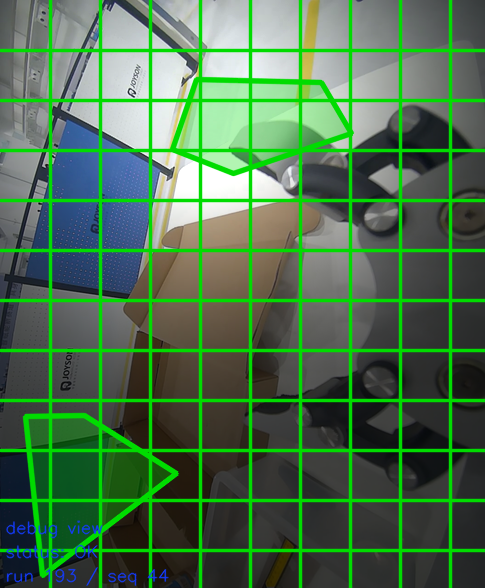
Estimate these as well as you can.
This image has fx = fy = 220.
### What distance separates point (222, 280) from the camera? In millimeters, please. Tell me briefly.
Approximately 370 millimetres.

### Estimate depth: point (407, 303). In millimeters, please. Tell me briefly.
53 millimetres, roughly.

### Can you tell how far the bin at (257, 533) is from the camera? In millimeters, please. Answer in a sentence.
The bin at (257, 533) sits about 288 millimetres away.

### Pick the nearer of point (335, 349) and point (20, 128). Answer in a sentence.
That's point (335, 349).

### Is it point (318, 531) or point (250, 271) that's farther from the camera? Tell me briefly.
Farther: point (250, 271)

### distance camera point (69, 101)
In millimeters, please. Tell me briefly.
Somewhere near 1784 millimetres.

